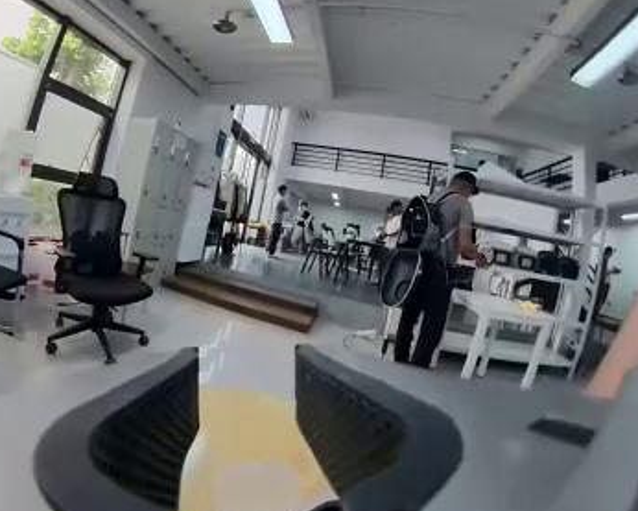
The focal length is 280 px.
the point at [157, 178] depth from viewpoint: 251 centimeters
camera range to the point at [26, 26]: 103 centimeters
the point at [318, 102] z distance from camera: 333 centimeters
